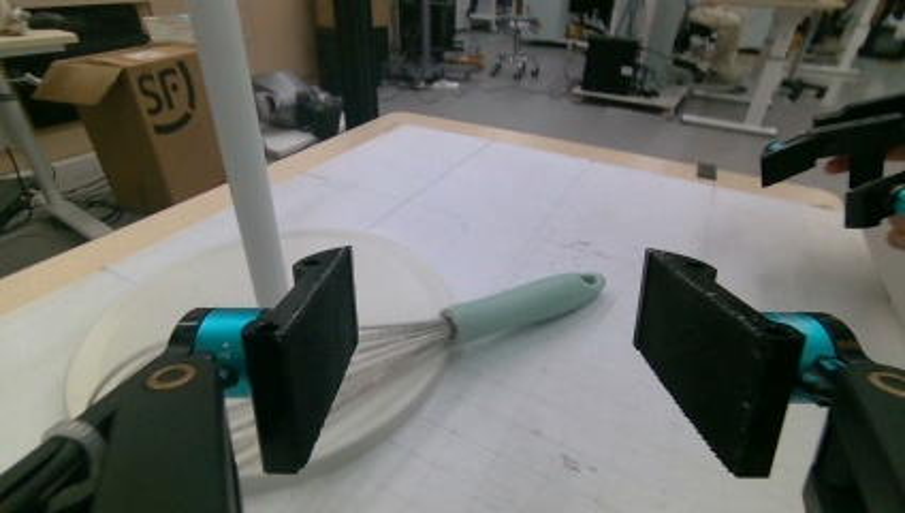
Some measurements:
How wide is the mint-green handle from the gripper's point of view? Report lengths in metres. 0.023 m
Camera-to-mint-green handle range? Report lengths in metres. 0.287 m
